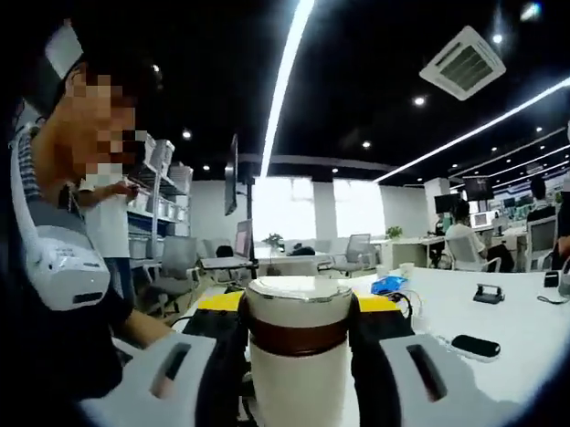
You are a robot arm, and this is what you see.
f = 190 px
- Please determine how far apart the cup lid at (299, 301) and the point at (300, 92) are. Measure in m. Round it.
- Looks like 2.9 meters.
- What's the distance from my viewpoint to the point at (163, 246)? Measure in m. Round it.
- Roughly 2.0 meters from the viewpoint.
- Camera distance of the point at (162, 206)? Measure in m. Round it.
- The camera is 2.2 meters from the point at (162, 206).
- what's the real distance the point at (290, 151) to the point at (350, 316)
Measure in m. Round it.
- Approximately 4.2 meters.
- What depth would a depth sensor at the camera report for the point at (350, 316)? Measure in m. Round it.
- Approximately 0.1 meters.
- What distance separates the point at (203, 164) from the camera? Measure in m. Round it.
- 4.1 meters, roughly.
